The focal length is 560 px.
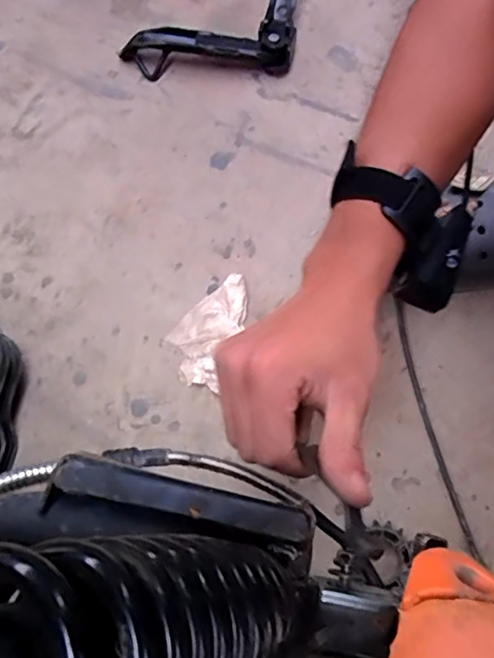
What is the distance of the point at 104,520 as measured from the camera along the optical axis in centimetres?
23.0

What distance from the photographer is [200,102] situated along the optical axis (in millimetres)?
630

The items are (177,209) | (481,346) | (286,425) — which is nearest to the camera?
(286,425)

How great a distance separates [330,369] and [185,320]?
1.014 feet

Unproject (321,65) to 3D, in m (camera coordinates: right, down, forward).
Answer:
(0.086, -0.300, 0.624)

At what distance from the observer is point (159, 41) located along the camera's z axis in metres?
0.63

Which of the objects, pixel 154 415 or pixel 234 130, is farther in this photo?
pixel 234 130

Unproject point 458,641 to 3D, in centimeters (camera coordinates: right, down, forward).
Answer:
(6.3, 9.3, 16.0)

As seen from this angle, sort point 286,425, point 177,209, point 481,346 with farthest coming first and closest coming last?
point 177,209 > point 481,346 > point 286,425

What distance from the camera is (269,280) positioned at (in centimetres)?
56.1

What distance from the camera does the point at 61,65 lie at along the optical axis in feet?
2.18

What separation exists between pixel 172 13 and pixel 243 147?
196 millimetres

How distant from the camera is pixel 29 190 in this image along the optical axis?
620 millimetres

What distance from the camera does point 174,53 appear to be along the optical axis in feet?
2.08

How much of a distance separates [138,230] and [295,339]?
14.23 inches

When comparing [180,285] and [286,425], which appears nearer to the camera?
[286,425]

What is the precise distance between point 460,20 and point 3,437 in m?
0.49

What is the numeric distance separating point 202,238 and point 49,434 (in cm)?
24.1

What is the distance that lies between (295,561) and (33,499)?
0.11 meters

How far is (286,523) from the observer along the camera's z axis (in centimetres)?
22.1

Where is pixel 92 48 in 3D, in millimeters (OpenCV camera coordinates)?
(-177, -326, 665)

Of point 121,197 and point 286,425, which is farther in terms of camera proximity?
point 121,197

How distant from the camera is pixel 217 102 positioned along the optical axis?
628mm
